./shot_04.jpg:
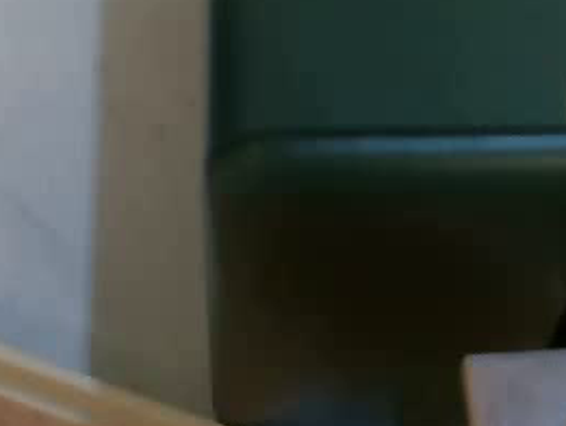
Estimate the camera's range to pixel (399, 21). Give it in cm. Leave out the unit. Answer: 18.0
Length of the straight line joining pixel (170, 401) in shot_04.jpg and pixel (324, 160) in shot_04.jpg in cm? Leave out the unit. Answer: 16.4
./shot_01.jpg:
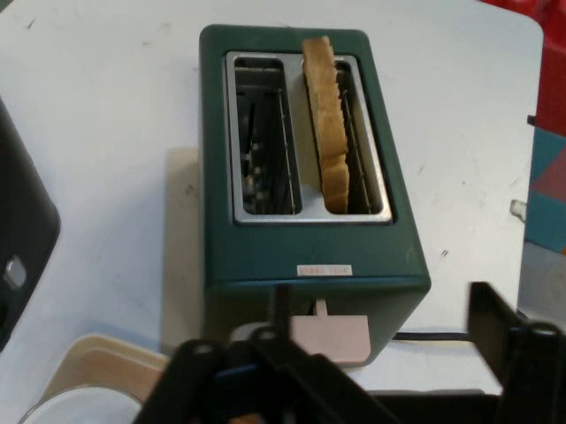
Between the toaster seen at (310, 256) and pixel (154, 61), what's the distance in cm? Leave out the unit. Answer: 38.4
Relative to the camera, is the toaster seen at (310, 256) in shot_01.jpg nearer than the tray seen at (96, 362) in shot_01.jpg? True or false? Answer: True
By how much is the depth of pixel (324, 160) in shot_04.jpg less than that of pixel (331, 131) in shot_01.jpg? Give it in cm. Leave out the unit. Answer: 11.8
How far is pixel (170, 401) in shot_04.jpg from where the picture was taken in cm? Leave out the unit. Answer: 32.7
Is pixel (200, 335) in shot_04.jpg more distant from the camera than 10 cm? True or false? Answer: True
